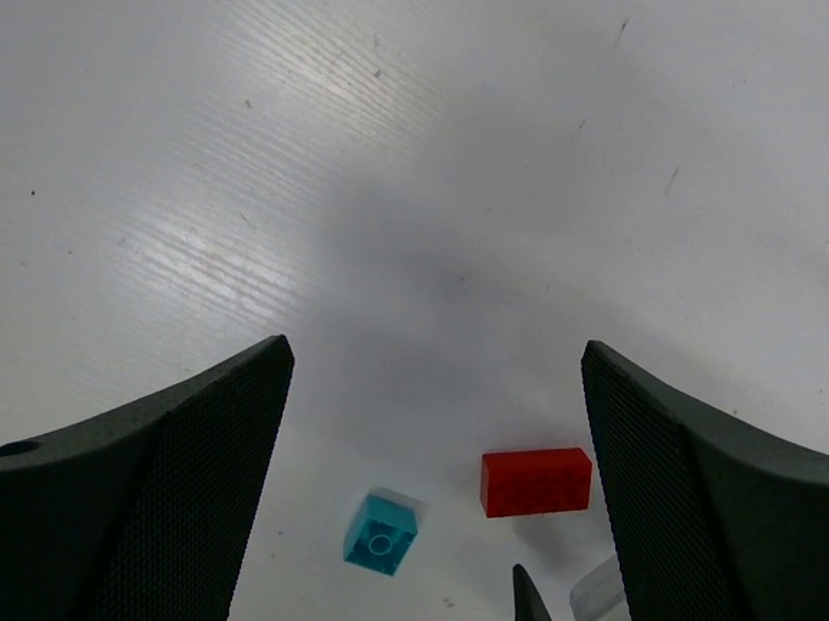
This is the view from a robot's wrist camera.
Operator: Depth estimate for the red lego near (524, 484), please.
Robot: about 32.4 centimetres
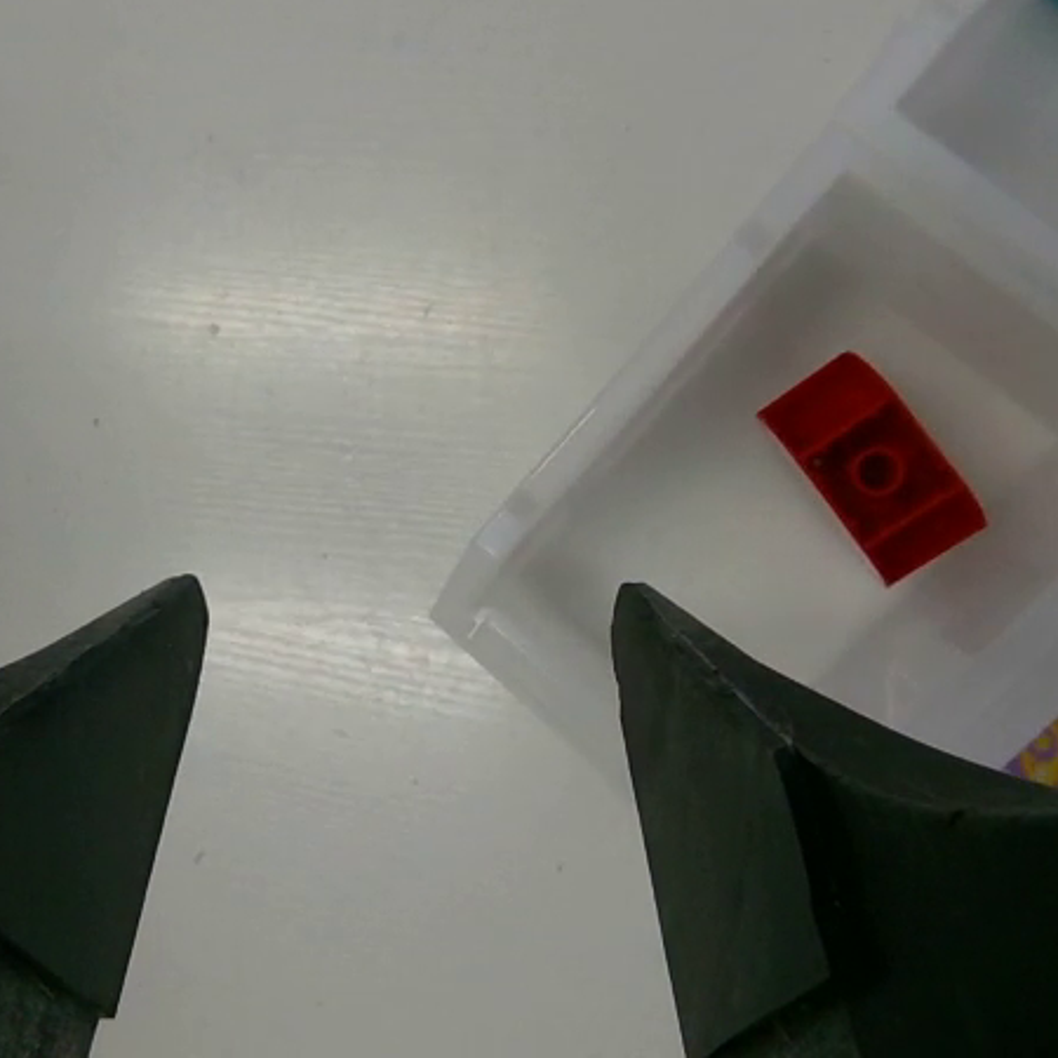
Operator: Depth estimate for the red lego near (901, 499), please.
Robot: about 25.0 centimetres
